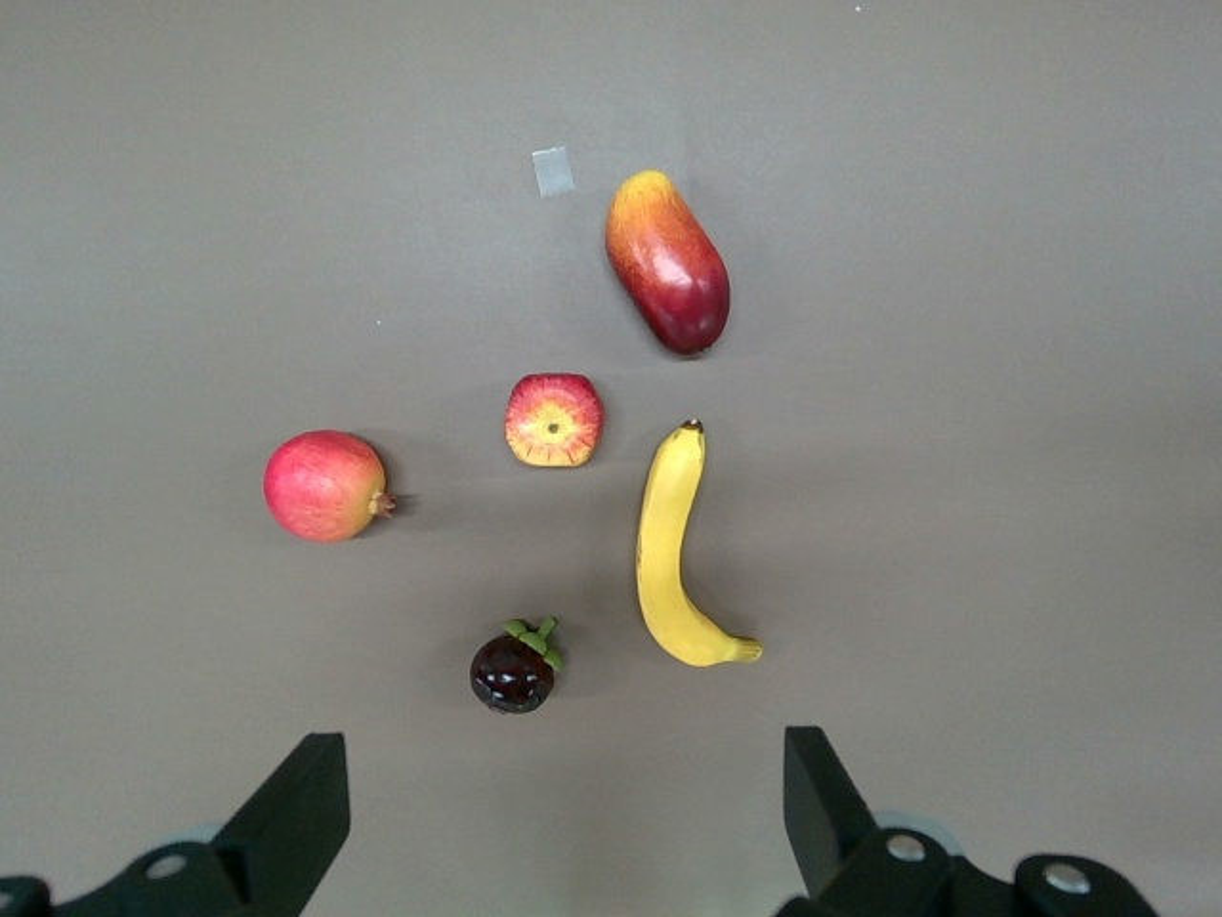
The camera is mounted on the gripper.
Which of the oblong red-yellow fruit seen at (x=663, y=256) or the apple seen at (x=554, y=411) sits with a smaller gap to the image's upper border?
Answer: the oblong red-yellow fruit
After rotating the image 180 degrees, would the apple be shown higher than the banana?
Answer: no
